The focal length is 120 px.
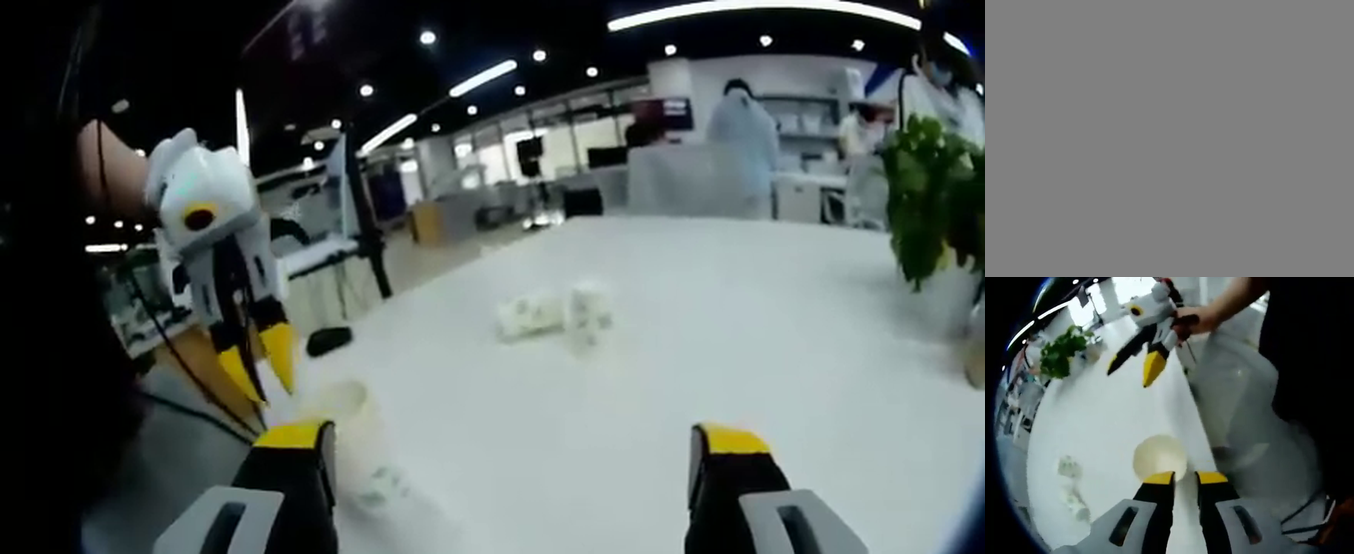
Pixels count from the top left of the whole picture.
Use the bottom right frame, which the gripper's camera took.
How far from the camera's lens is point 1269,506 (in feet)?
0.440

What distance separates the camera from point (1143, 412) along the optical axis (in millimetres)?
303

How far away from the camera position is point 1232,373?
0.772ft

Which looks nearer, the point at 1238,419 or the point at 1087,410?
the point at 1238,419

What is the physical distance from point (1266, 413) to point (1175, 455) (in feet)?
0.573

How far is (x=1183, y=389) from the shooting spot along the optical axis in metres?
0.326

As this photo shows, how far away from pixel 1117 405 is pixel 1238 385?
12.61 inches

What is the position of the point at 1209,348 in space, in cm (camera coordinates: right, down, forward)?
(6.6, -17.1, 25.9)

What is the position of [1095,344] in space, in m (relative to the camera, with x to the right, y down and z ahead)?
(-0.485, -0.418, 0.464)

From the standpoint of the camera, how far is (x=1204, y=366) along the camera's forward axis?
0.294 meters

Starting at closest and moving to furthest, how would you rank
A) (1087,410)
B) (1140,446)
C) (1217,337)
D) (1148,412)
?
(1140,446), (1217,337), (1148,412), (1087,410)

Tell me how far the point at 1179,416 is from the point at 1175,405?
1.25 inches

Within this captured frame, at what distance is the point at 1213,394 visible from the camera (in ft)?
0.935

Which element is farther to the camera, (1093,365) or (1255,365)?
(1093,365)

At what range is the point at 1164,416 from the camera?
292 millimetres

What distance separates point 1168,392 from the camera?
1.066ft

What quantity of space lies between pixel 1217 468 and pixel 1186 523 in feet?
0.434

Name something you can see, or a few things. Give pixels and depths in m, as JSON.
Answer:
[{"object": "white table", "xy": [1100, 427], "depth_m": 0.294}, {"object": "upright paper cup", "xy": [1159, 457], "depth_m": 0.151}]
